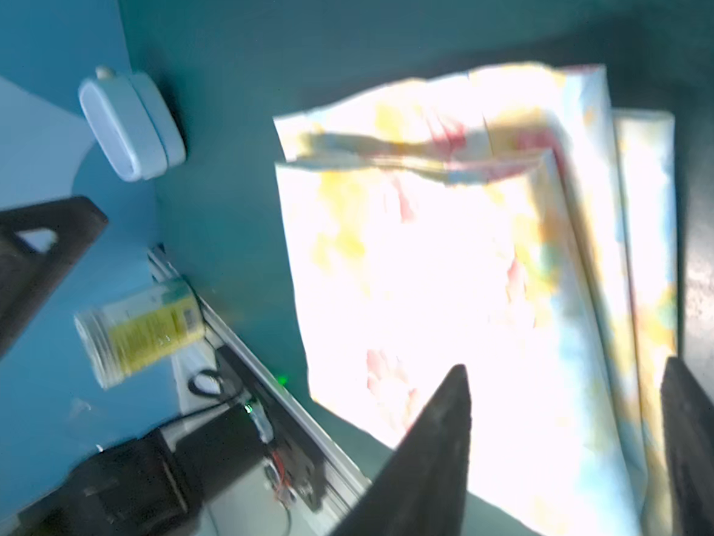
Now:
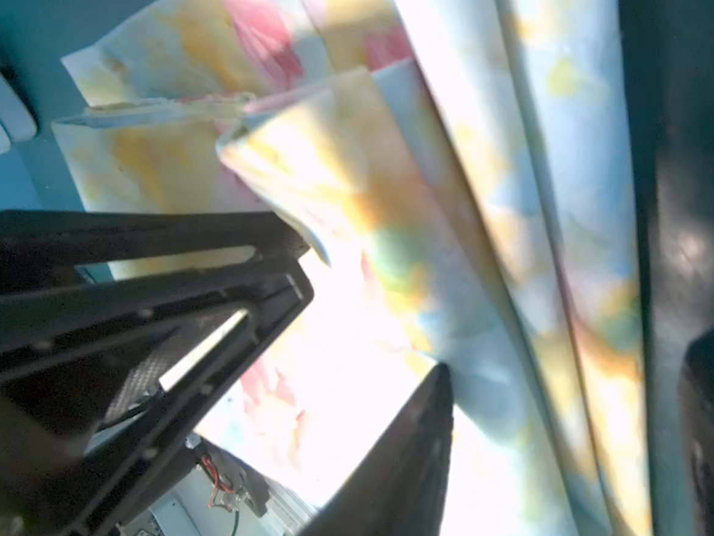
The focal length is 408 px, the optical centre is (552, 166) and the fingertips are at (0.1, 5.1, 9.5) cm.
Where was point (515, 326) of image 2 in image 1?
[594, 314]
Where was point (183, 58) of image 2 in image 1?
[370, 128]
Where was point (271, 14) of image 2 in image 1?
[456, 114]
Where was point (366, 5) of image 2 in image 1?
[526, 118]
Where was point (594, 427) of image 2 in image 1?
[642, 386]
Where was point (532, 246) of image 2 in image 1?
[619, 260]
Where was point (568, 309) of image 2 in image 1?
[633, 302]
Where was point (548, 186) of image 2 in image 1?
[628, 227]
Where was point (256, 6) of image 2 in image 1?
[447, 108]
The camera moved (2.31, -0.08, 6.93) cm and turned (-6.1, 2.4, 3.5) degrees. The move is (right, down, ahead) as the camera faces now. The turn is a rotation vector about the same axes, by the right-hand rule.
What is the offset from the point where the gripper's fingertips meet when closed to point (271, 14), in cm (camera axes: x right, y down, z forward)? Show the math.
In image 1: (456, 114)
Lens distortion: small
With the camera's turn undone = (456, 114) rotated by (6.1, -2.4, -3.5) degrees = (431, 75)
Shift in x = 431 − 271 = 160 px
Pixels from centre = 431 − 552 = -121 px
Depth = (focal length × move right − pixels from centre × move ahead) / shift = (408 × 2.31 − (-121) × 6.93) / 160 = (942.48 − (-838.53)) / 160 = 1781.01 / 160 = 11.1 cm
Right of the camera ≈ -7.7 cm
Down from the camera ≈ -3.8 cm
From the fingertips = (right, down, depth) − fingertips = (-7.7, -3.8, 11.1) − (0.1, 5.1, 9.5) = (-7.8, -8.9, 1.6) cm
Between the fingers? no
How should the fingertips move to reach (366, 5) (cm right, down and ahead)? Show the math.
In image 1: (526, 118)
Lens distortion: small
With the camera's turn undone = (526, 118) rotated by (6.1, -2.4, -3.5) degrees = (504, 75)
Shift in x = 504 − 366 = 138 px
Pixels from centre = 504 − 552 = -48 px
Depth = (focal length × move right − pixels from centre × move ahead) / shift = (408 × 2.31 − (-48) × 6.93) / 138 = (942.48 − (-332.64)) / 138 = 1275.12 / 138 = 9.2 cm
Right of the camera ≈ -4.2 cm
Down from the camera ≈ -3.4 cm
From the fingertips = (right, down, depth) − fingertips = (-4.2, -3.4, 9.2) − (0.1, 5.1, 9.5) = (-4.3, -8.5, -0.3) cm
Between the fingers? no
